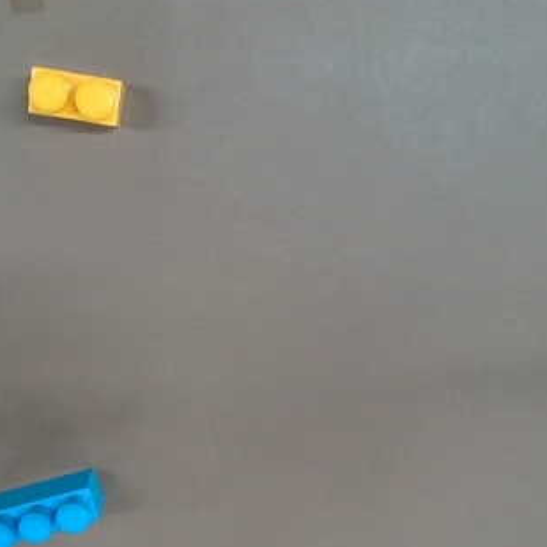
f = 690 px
If the yellow block near (x=68, y=94) gets towed away from the middle of the image, which side goes last, left or right?
Answer:
right
If the blue brick near (x=68, y=501) slid sideways at a constant speed, which way, left or right, would get it out of the photo sooner?
Answer:
left
If the image were cropped to keep only x >= width / 2, would the yellow block near (x=68, y=94) be cut out?
Answer:
yes
Scanning the photo from top to bottom, which of the yellow block near (x=68, y=94) or the blue brick near (x=68, y=501) would you reach first?
Answer:
the yellow block
